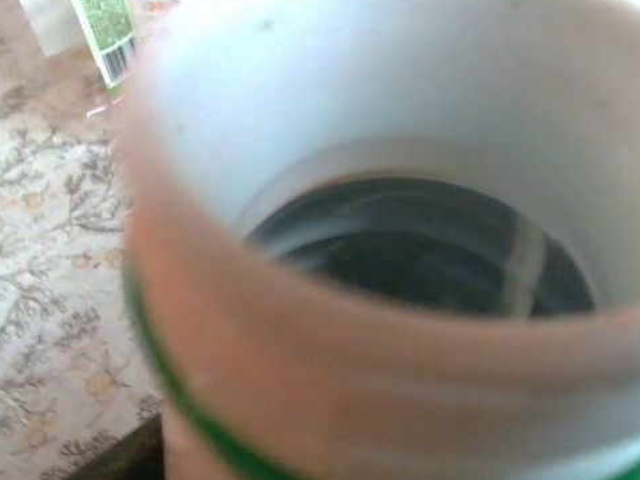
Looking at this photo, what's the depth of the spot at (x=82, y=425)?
Approx. 21.6 cm
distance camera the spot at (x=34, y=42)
Approx. 28.7 cm
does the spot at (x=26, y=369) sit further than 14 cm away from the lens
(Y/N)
Y
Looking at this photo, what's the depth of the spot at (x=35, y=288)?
Approx. 26.0 cm
